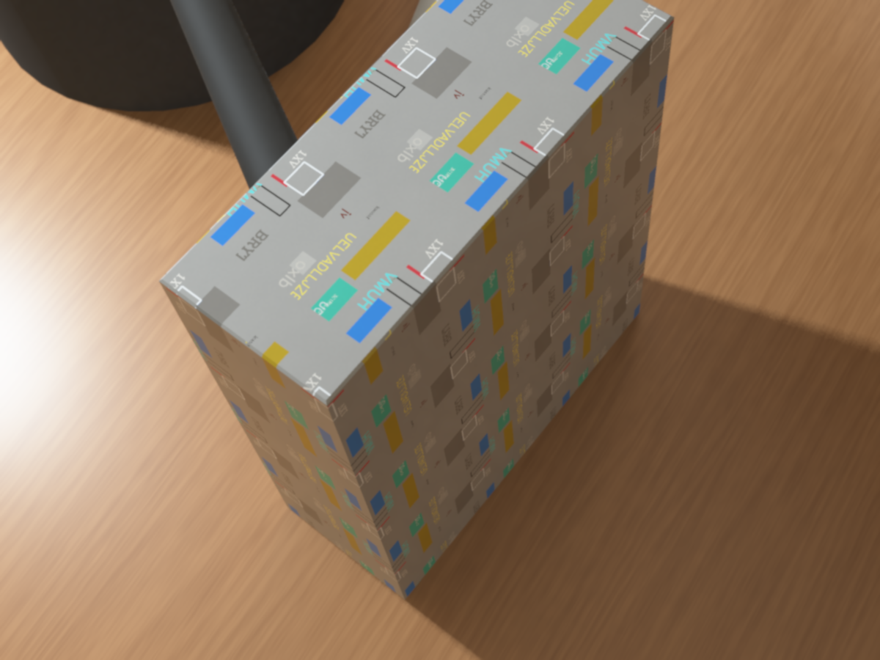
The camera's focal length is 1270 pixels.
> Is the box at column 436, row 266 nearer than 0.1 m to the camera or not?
No.
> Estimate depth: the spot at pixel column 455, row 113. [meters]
0.366 m.
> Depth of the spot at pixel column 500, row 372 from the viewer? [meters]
0.431 m.
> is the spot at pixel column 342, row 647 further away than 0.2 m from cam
Yes.
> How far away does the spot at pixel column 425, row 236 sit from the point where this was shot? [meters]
0.348 m.
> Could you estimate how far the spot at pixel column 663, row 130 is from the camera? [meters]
0.585 m.
